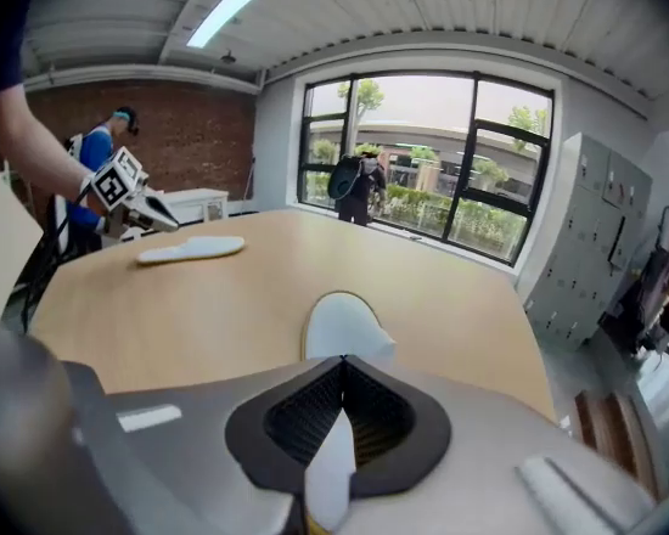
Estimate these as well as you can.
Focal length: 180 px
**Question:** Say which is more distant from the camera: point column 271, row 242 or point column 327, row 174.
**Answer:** point column 327, row 174

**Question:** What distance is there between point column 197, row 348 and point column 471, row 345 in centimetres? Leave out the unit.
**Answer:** 35.5

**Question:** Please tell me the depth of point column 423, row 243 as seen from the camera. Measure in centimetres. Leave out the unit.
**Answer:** 190.9

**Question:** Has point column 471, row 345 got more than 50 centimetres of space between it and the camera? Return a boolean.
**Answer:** false

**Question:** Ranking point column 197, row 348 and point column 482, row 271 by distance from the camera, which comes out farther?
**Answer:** point column 482, row 271

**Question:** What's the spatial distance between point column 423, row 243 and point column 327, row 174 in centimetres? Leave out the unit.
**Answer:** 181.5

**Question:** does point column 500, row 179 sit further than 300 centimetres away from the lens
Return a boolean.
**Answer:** false

